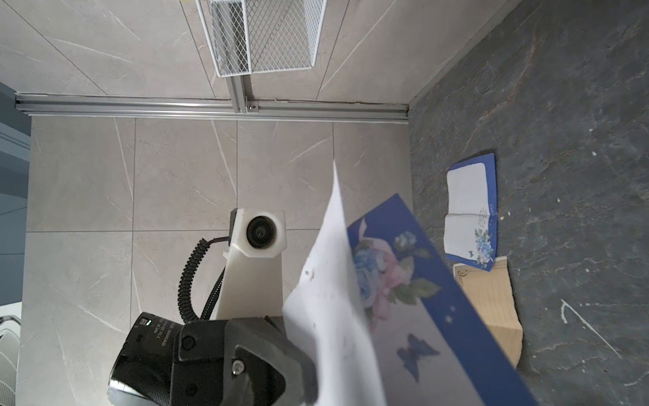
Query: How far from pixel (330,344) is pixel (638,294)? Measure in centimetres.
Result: 35cm
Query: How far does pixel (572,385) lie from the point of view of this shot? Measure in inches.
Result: 14in
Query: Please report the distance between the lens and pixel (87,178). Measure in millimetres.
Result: 645mm
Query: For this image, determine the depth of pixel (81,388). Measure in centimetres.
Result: 58cm
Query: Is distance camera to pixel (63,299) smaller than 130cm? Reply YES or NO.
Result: YES
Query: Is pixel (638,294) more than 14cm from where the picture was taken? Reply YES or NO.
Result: YES
